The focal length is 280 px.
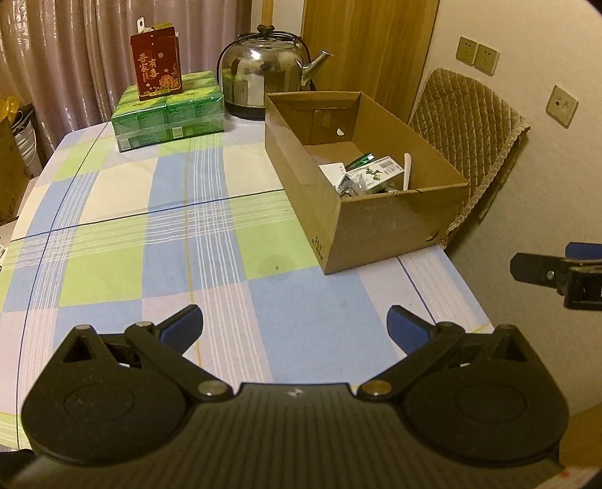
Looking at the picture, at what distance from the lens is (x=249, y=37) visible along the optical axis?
23.20 inches

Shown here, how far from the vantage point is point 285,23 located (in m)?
0.76

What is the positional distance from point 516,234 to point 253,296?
0.81 metres

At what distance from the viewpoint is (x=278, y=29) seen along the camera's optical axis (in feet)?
2.70

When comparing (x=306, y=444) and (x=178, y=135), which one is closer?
(x=306, y=444)

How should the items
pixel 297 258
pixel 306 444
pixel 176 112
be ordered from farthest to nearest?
pixel 176 112 > pixel 297 258 > pixel 306 444

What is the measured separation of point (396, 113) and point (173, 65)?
844 millimetres

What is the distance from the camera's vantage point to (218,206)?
17.85 inches

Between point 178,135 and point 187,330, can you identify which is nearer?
point 187,330

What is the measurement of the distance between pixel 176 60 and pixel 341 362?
65.9cm

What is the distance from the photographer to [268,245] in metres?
0.41

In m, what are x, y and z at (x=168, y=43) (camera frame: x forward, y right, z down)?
(0.452, -0.277, -0.426)

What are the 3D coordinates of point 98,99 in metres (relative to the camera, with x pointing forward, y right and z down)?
(1.134, -1.111, -0.789)

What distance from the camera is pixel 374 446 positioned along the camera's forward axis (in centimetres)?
4.2

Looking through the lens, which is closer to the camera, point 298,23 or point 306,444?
point 306,444

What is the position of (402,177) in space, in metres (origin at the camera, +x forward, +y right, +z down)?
(0.433, 0.175, -0.104)

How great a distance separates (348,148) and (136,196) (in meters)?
0.46

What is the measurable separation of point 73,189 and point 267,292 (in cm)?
48.9

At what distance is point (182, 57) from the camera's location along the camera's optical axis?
1.22m

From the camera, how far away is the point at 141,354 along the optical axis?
74mm

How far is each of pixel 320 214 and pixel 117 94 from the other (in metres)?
1.56

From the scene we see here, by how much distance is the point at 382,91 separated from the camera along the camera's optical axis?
2.937 ft

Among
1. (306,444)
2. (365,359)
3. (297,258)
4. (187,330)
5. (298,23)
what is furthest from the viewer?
(298,23)
